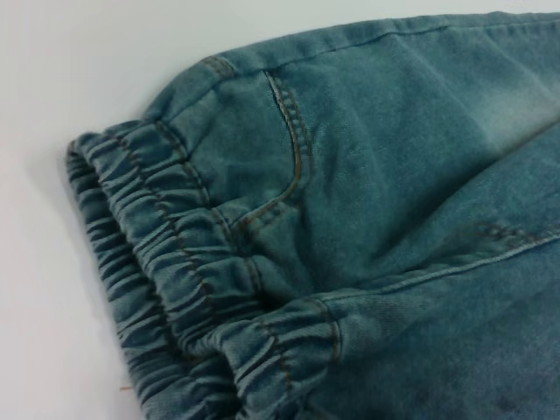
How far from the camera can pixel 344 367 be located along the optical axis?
229 millimetres

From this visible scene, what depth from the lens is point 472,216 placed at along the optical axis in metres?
0.28

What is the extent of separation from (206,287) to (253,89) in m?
0.12

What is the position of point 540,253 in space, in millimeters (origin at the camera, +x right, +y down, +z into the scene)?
(141, 22, 286)

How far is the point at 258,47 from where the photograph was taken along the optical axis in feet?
1.01

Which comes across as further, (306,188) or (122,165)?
(306,188)

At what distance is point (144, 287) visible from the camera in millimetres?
221

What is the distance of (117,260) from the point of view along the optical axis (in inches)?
8.77

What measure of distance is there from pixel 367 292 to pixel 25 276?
14.3 cm

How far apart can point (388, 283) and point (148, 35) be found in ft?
0.59

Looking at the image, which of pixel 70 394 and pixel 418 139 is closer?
pixel 70 394

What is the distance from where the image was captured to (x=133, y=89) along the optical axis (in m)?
0.27

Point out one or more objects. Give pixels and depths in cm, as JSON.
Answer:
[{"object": "elastic waistband", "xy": [167, 289], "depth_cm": 21.5}]

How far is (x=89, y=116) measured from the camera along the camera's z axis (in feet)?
0.83

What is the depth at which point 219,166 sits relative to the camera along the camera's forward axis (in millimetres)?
256

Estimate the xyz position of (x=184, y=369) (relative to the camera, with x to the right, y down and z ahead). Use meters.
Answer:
(-0.035, 0.061, 0.207)

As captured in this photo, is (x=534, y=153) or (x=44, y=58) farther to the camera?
(x=534, y=153)

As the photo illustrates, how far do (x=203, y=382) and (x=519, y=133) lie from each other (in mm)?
283
